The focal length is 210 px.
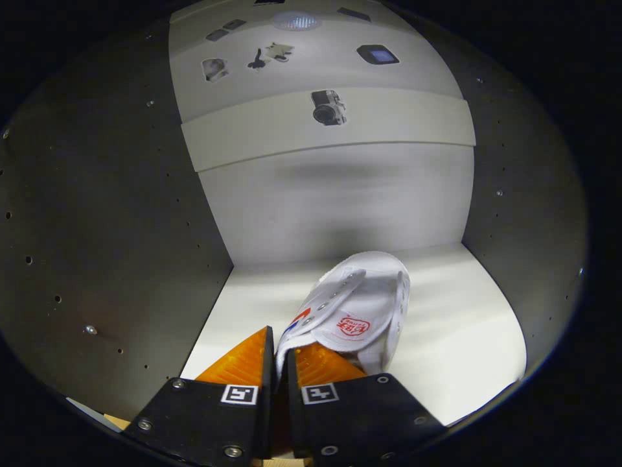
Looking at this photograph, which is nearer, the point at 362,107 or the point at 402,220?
the point at 362,107

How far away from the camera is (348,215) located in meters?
0.24

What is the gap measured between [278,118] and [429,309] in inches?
10.33

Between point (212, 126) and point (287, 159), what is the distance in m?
0.10

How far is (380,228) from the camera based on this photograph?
0.24 metres

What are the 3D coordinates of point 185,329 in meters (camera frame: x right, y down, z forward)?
(-0.116, 0.105, 0.156)

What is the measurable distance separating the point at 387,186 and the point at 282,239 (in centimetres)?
14.3

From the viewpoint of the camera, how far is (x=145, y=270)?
126 millimetres

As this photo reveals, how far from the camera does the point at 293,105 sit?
17.4cm

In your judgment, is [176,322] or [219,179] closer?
[176,322]

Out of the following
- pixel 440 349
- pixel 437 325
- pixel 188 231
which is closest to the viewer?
pixel 440 349

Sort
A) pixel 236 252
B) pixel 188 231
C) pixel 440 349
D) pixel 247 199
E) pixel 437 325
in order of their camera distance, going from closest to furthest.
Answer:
pixel 440 349, pixel 437 325, pixel 188 231, pixel 247 199, pixel 236 252

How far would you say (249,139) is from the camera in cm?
19.2

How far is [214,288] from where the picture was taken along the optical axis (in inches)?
8.74

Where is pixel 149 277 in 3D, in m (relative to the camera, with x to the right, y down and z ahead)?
(-0.126, 0.039, 0.129)

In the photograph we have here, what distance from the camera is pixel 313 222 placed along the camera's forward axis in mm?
244

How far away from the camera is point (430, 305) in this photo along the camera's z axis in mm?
181

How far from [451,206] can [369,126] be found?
14.8 centimetres

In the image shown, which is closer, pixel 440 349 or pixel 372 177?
pixel 440 349

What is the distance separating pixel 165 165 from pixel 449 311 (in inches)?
12.81

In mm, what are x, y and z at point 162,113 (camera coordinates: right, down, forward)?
(-144, -147, 144)

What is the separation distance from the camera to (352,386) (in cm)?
6.2

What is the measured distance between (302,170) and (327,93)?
3.89 inches
